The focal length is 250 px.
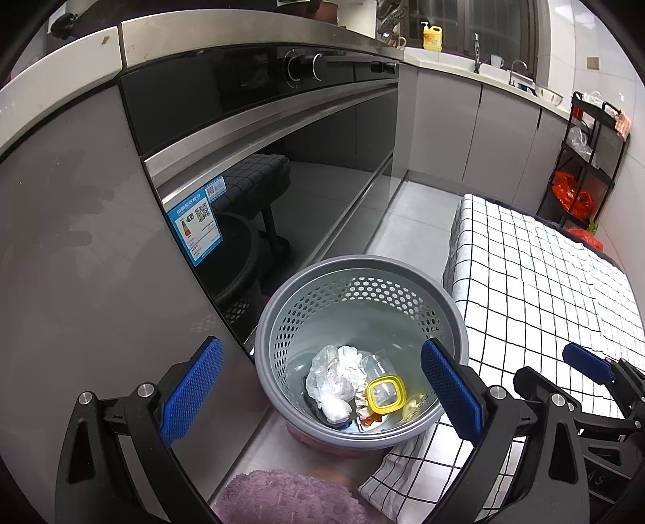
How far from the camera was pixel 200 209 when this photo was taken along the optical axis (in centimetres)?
20.5

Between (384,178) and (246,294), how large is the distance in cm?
72.4

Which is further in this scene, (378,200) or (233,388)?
(378,200)

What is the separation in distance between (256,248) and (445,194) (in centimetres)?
140.0

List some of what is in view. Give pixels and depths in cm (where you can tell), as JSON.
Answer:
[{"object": "yellow-rimmed square lid", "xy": [386, 394], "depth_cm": 40.9}, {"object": "white black-checked cloth", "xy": [536, 282]}]

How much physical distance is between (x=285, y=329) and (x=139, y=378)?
216mm

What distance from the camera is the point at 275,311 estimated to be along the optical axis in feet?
1.041

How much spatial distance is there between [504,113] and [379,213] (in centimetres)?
93.2

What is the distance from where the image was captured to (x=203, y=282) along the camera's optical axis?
24.3cm

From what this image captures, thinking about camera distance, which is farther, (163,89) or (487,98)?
(487,98)

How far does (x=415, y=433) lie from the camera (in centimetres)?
19.7

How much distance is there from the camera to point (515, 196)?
1087 millimetres

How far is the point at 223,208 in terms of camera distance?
23.4 centimetres

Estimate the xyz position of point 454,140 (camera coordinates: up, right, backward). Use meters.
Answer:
(0.723, 0.738, -1.088)

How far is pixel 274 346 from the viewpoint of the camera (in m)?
0.312

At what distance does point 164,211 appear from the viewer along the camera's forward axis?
0.171 meters

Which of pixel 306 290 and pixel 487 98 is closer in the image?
pixel 306 290

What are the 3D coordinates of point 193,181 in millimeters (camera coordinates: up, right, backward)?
(78, -114, -187)
